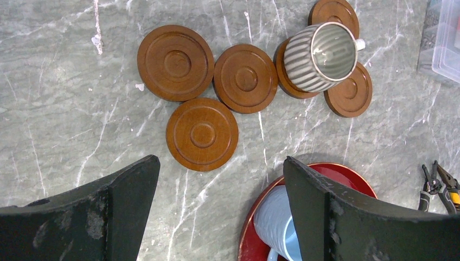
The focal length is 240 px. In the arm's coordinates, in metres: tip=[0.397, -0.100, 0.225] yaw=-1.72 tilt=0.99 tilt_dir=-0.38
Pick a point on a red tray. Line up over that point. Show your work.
Red tray: at (254, 250)
Spot straight below the gripper: (179, 152)
Offset right in the image ≈ 0.123 m
Offset up in the image ≈ -0.155 m
Image right, in the arm's axes = (cos(yaw), sin(yaw)) = (cos(-1.72), sin(-1.72)) = (-0.149, -0.989)
Image up, in the arm's axes = (-sin(yaw), cos(yaw)) = (0.989, -0.149)
Move = offset right · image right + offset up · image up = 0.123 · (-0.149, -0.989) + (-0.155) · (0.989, -0.149) = (-0.172, -0.099) m
Target = tip + move = (0.397, -0.100) + (-0.172, -0.099) = (0.225, -0.199) m
Length of the move = √((-0.172)² + (-0.099)²) = 0.198 m
Lined up to begin with (within 0.02 m)? 0.198 ≥ 0.02, so no
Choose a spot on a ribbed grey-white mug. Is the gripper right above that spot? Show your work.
Ribbed grey-white mug: at (323, 48)
Spot straight below the gripper: (179, 152)
Offset right in the image ≈ 0.218 m
Offset up in the image ≈ 0.168 m
Image right, in the arm's axes = (cos(yaw), sin(yaw)) = (cos(-1.72), sin(-1.72)) = (-0.149, -0.989)
Image up, in the arm's axes = (-sin(yaw), cos(yaw)) = (0.989, -0.149)
Move = offset right · image right + offset up · image up = 0.218 · (-0.149, -0.989) + 0.168 · (0.989, -0.149) = (0.134, -0.241) m
Target = tip + move = (0.397, -0.100) + (0.134, -0.241) = (0.531, -0.341) m
Length of the move = √(0.134² + (-0.241)²) = 0.276 m
Lined up (within 0.02 m)? 0.276 ≥ 0.02, so no
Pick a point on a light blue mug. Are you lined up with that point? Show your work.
Light blue mug: at (273, 223)
Spot straight below the gripper: (179, 152)
Offset right in the image ≈ 0.126 m
Offset up in the image ≈ -0.096 m
Image right, in the arm's axes = (cos(yaw), sin(yaw)) = (cos(-1.72), sin(-1.72)) = (-0.149, -0.989)
Image up, in the arm's axes = (-sin(yaw), cos(yaw)) = (0.989, -0.149)
Move = offset right · image right + offset up · image up = 0.126 · (-0.149, -0.989) + (-0.096) · (0.989, -0.149) = (-0.114, -0.110) m
Target = tip + move = (0.397, -0.100) + (-0.114, -0.110) = (0.283, -0.210) m
Length of the move = √((-0.114)² + (-0.110)²) = 0.158 m
Lined up (within 0.02 m)? 0.158 ≥ 0.02, so no
